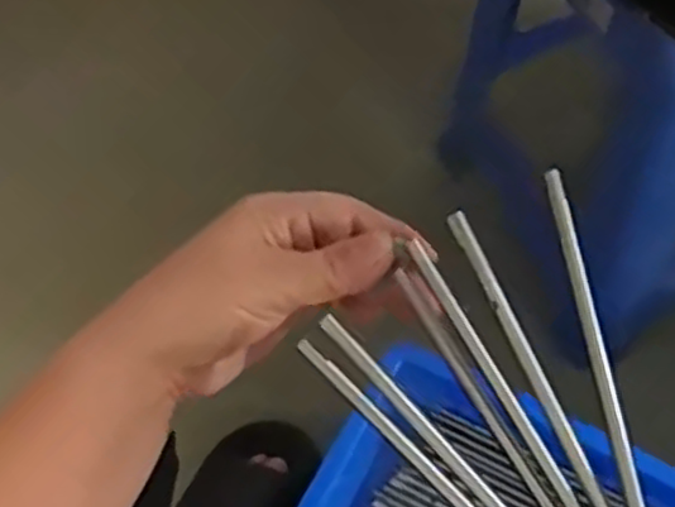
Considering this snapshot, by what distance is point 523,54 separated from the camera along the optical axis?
0.953m

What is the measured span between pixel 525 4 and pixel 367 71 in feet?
2.354

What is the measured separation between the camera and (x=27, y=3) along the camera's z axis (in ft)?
4.785

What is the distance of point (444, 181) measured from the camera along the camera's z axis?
104.2cm

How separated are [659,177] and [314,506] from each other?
1.239 feet

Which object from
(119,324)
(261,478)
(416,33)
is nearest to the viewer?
(119,324)

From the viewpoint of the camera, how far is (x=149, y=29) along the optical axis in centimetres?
153.9

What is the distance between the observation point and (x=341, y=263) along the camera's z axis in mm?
366

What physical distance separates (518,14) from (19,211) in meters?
0.994

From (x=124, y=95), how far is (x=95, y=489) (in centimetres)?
130.8

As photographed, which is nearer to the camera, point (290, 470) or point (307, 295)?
point (307, 295)

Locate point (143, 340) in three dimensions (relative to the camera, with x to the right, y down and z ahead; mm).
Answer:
(-79, 36, 355)

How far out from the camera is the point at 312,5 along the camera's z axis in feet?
5.054

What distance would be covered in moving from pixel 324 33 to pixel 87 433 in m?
1.308

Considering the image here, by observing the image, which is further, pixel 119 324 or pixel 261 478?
pixel 261 478

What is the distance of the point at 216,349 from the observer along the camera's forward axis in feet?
1.184

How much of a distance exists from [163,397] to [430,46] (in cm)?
130.8

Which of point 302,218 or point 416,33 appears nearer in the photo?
point 302,218

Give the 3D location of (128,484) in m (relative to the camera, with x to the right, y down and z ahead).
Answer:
(-0.089, 0.099, 0.370)

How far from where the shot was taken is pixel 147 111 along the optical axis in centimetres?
158.9

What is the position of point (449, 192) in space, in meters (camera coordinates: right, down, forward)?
(0.138, -0.074, 1.035)

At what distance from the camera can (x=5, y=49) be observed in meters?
1.478

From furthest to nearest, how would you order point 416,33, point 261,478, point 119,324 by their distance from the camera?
point 416,33, point 261,478, point 119,324
